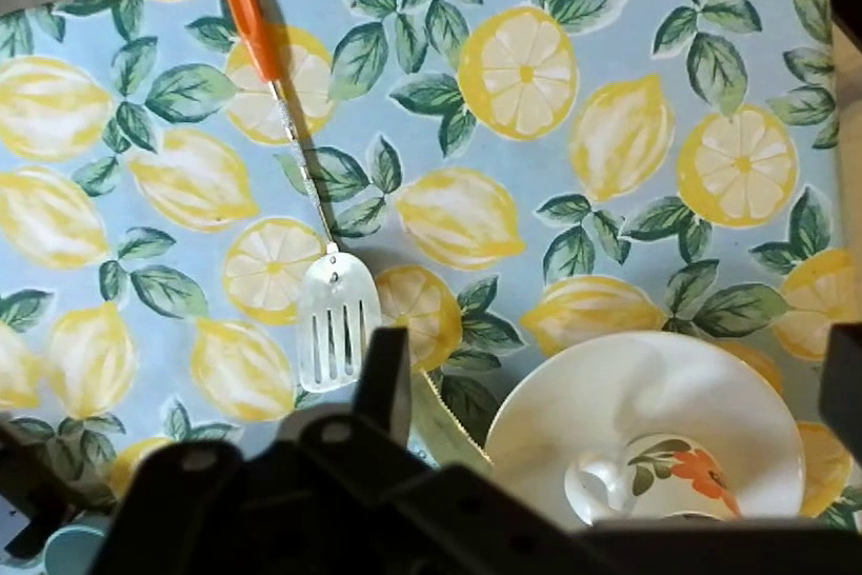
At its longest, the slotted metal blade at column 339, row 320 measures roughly 3.6 inches.
